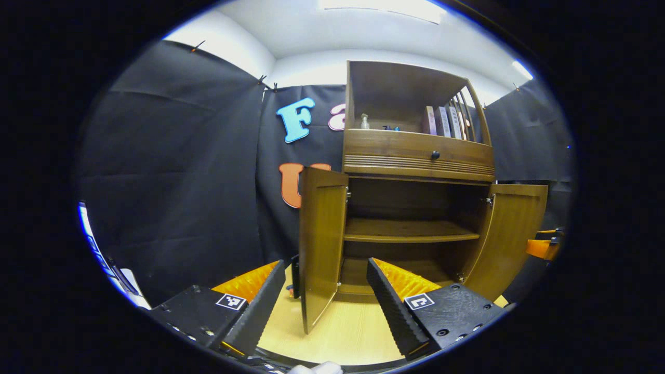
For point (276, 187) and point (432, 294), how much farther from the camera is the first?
Approx. 88.6 centimeters
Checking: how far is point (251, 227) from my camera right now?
Approx. 86.7 centimeters
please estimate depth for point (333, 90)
Approx. 91.6 centimeters
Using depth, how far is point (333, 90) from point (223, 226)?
Approx. 112.9 centimeters
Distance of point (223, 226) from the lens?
Approx. 68.3 centimeters
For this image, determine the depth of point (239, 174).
Approx. 79.3 centimeters
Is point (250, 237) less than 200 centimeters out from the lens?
Yes
